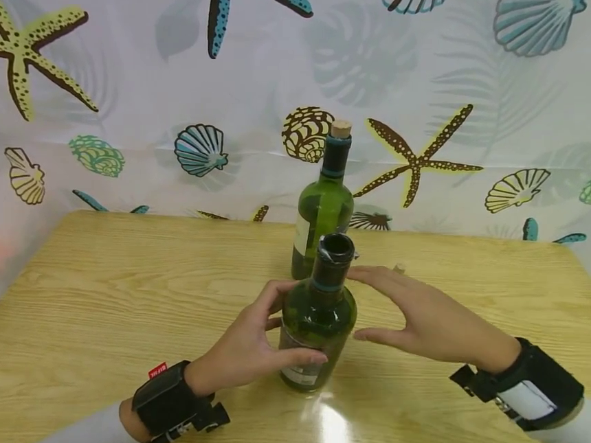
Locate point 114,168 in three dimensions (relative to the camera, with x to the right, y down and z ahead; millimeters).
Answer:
(-313, -102, 591)

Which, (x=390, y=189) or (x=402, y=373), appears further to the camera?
(x=390, y=189)

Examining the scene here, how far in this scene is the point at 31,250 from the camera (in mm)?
583

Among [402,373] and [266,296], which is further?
[402,373]

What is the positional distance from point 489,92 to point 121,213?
0.666 meters

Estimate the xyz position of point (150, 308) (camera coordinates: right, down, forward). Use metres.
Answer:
(-0.226, 0.151, 0.529)

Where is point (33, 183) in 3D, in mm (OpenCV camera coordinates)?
(-436, -71, 564)

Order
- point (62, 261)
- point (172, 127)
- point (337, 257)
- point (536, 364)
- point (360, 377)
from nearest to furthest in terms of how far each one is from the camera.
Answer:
1. point (337, 257)
2. point (536, 364)
3. point (360, 377)
4. point (172, 127)
5. point (62, 261)

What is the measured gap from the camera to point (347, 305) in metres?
0.338

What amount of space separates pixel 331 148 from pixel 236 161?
221mm

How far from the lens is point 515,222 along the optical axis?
662mm

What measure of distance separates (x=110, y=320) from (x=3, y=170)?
289 millimetres

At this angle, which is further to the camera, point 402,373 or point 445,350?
point 402,373

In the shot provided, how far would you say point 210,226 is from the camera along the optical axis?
2.215 feet

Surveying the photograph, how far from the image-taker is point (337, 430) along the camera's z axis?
1.378 feet

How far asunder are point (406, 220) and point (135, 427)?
0.555 meters

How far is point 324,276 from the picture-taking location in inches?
11.21

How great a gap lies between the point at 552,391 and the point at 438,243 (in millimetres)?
426

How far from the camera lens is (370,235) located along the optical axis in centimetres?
68.3

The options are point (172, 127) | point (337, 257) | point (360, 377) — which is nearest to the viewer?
point (337, 257)

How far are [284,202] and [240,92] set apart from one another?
22.6 cm

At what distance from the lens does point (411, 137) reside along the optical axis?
51.2 cm

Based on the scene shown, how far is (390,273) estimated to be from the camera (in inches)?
14.21
